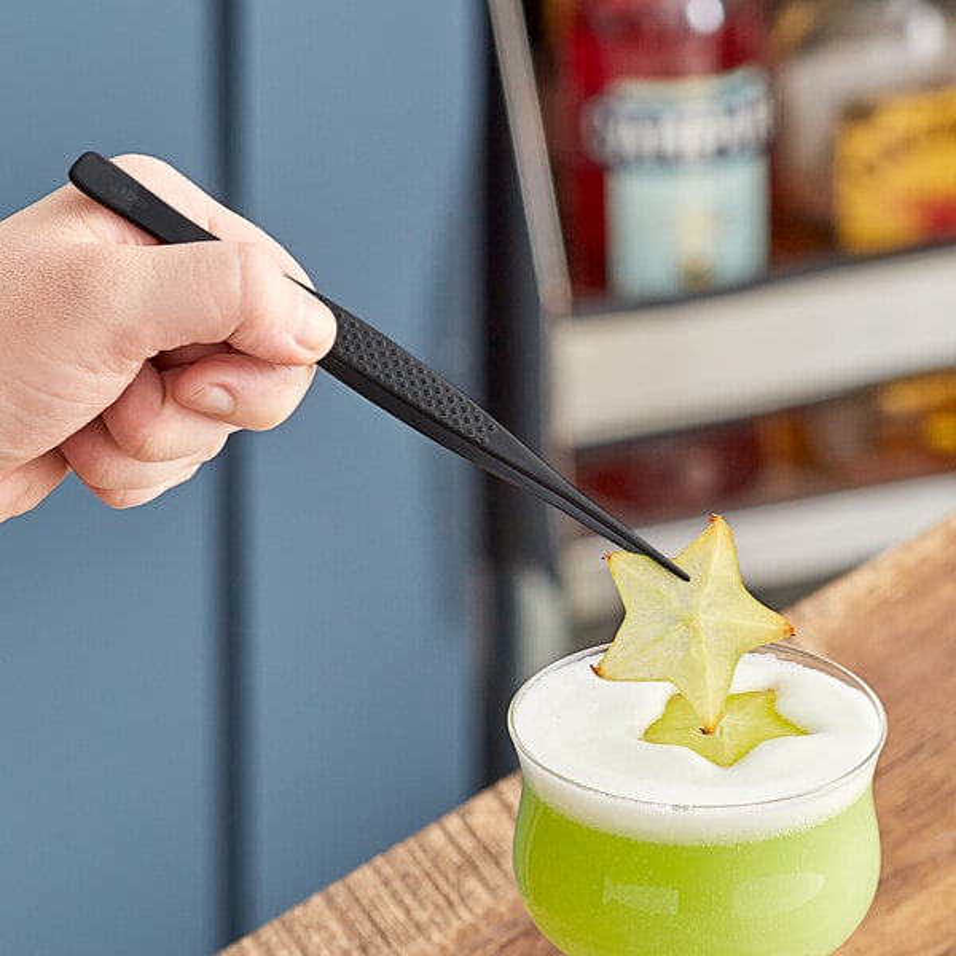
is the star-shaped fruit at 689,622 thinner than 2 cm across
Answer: no
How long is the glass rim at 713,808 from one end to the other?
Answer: 8.7 cm
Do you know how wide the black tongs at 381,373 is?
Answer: 1.3 cm
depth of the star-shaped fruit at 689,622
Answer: 66.9 cm
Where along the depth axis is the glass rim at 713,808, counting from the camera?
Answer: 65.0 cm
